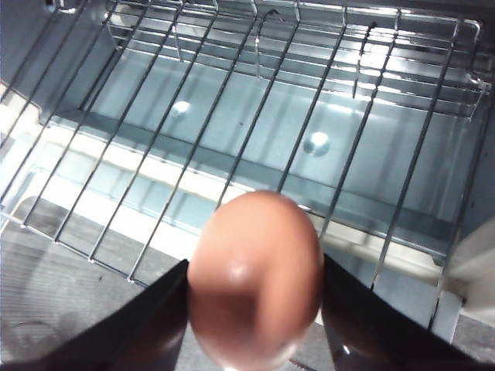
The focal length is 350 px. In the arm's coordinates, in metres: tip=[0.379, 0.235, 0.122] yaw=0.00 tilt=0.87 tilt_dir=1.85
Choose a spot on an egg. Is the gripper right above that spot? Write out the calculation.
Egg: pixel (255, 278)
Going straight down, the gripper lands at: (256, 268)
Error right in the picture: about 0.010 m
Error up in the picture: about -0.010 m
Picture right, in the arm's axes = (cos(yaw), sin(yaw)) = (cos(0.00), sin(0.00)) = (1.000, 0.000)
Picture up, in the arm's axes = (-sin(yaw), cos(yaw)) = (0.000, 1.000)
Move = error right * picture right + error up * picture up = 0.010 * (1.000, 0.000) + (-0.010) * (0.000, 1.000) = (0.010, -0.010) m
Goal = tip + move = (0.379, 0.235) + (0.010, -0.010) = (0.389, 0.225) m
Length of the move = sqrt(0.010^2 + (-0.010)^2) = 0.014 m
Lined up (within 0.02 m)? 0.014 < 0.02, so yes
